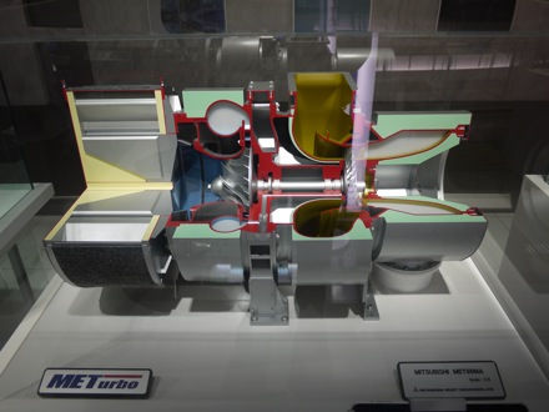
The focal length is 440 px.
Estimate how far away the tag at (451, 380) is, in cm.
64.1
